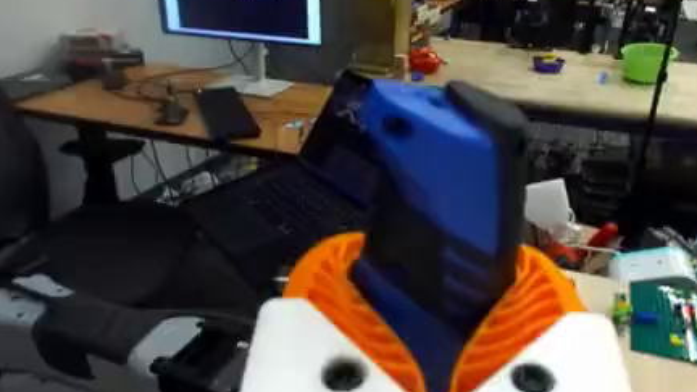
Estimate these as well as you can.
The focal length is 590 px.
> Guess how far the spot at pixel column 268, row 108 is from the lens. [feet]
approx. 6.3 feet
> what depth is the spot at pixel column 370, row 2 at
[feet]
approx. 7.8 feet
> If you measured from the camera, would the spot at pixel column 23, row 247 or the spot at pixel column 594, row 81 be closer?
the spot at pixel column 23, row 247
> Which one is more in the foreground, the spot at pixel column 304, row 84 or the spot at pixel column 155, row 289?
the spot at pixel column 155, row 289
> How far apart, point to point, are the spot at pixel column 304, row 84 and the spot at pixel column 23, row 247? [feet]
approx. 3.3 feet
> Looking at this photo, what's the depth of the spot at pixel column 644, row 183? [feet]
approx. 7.6 feet
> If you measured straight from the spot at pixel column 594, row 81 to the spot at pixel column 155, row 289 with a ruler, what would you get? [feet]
approx. 6.1 feet
